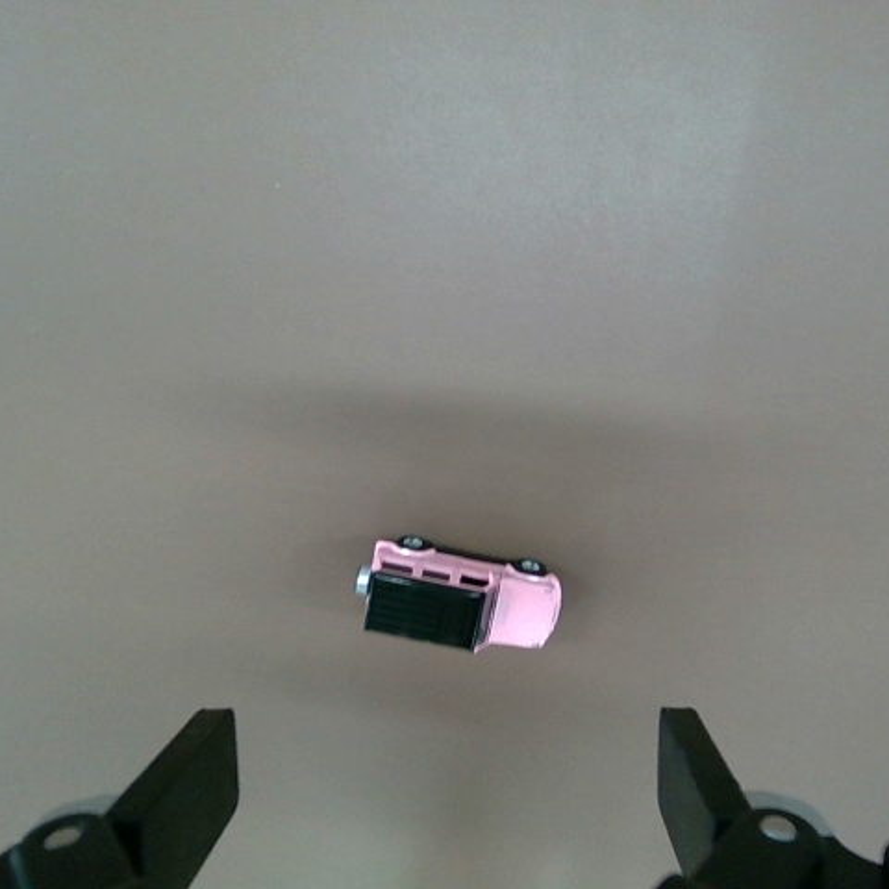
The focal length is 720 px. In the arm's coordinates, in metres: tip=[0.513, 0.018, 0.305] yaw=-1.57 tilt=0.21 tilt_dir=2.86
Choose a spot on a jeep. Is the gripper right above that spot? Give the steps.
Jeep: at (458, 595)
Where the gripper would land: (505, 413)
Gap right in the image: about -0.027 m
Gap up in the image: about -0.101 m
Image right, in the arm's axes = (cos(yaw), sin(yaw)) = (cos(-1.57), sin(-1.57)) = (0.001, -1.000)
Image up, in the arm's axes = (-sin(yaw), cos(yaw)) = (1.000, 0.001)
Move = gap right * image right + gap up * image up = -0.027 * (0.001, -1.000) + (-0.101) * (1.000, 0.001) = (-0.101, 0.027) m
New position = tip + move = (0.513, 0.018) + (-0.101, 0.027) = (0.412, 0.045) m
Length of the move = sqrt((-0.101)^2 + 0.027^2) = 0.105 m
Lined up (within 0.02 m)? 0.105 >= 0.02, so no
